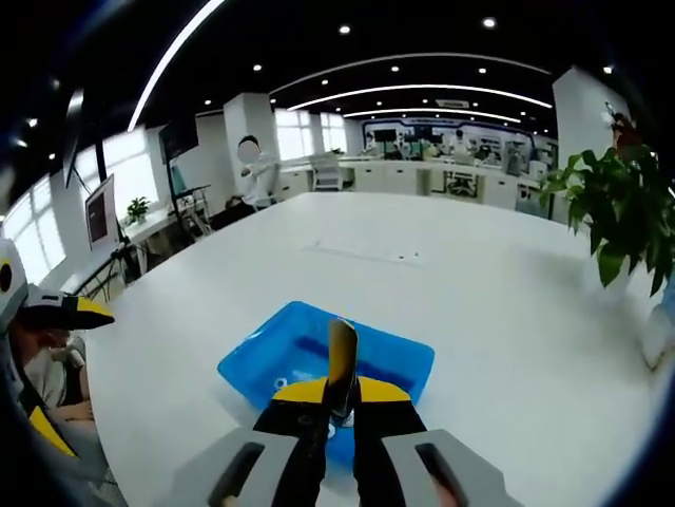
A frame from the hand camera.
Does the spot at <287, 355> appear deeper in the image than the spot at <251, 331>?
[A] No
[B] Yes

[A]

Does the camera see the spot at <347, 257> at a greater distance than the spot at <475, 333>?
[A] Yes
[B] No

[A]

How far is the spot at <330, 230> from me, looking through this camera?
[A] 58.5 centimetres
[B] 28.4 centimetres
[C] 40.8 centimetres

[A]

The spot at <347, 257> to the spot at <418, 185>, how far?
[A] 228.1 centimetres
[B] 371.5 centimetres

[A]

